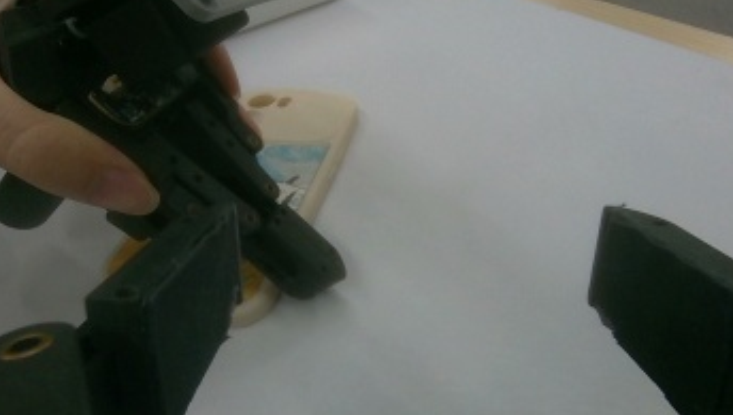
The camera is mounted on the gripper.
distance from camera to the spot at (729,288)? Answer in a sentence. I'd estimate 2.7 inches.
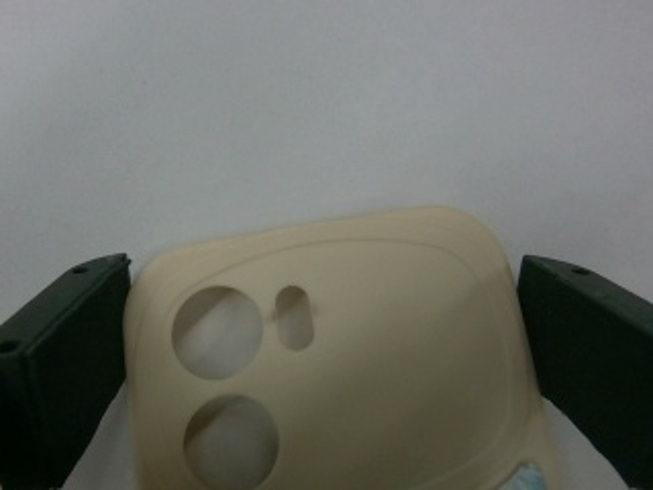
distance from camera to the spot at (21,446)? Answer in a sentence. I'd estimate 2.3 inches.
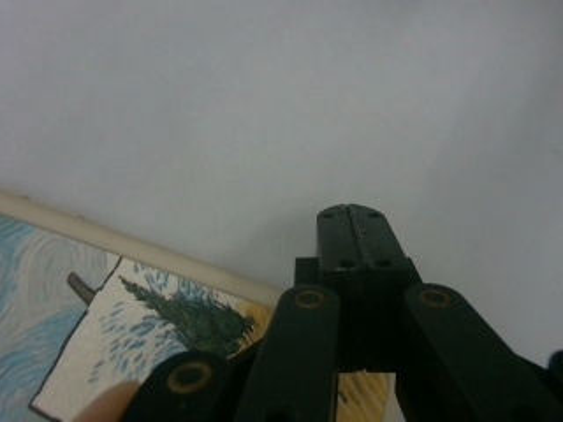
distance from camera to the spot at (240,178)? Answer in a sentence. I'd estimate 4.9 inches.
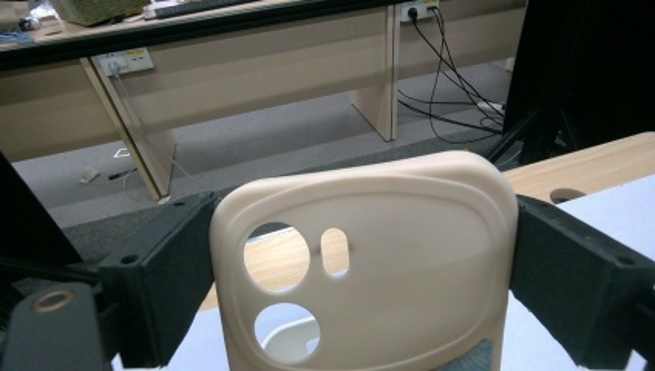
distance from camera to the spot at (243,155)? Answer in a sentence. I'd estimate 72.4 inches.
